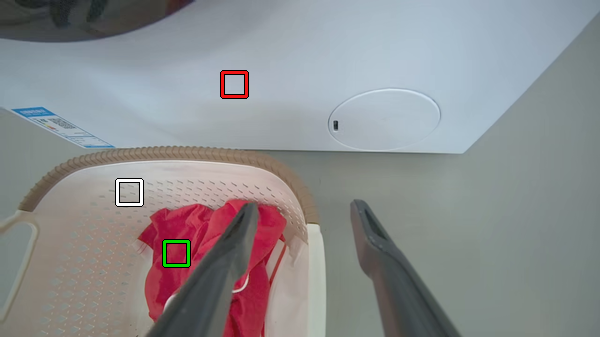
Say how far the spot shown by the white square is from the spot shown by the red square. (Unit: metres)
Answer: 0.175 meters.
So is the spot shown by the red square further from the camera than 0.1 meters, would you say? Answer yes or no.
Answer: Yes.
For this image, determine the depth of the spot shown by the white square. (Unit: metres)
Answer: 0.248 meters.
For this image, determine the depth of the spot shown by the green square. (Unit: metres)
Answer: 0.275 meters.
